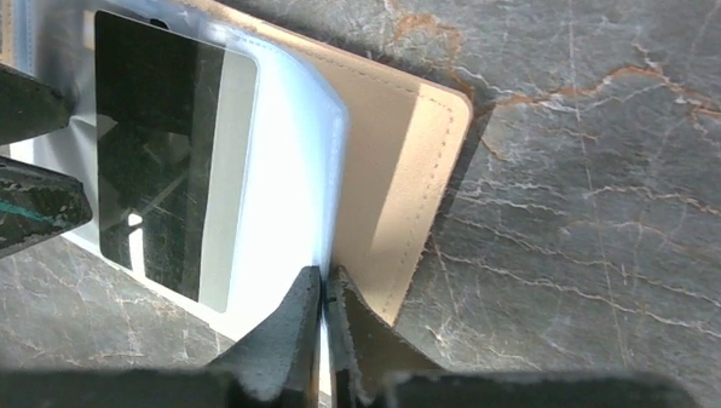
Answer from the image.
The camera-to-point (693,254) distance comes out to 11.7 cm.
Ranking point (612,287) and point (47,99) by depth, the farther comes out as point (47,99).
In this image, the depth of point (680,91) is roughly 10.9 cm.
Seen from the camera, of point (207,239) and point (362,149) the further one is point (207,239).
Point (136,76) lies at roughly 15.1 cm from the camera.
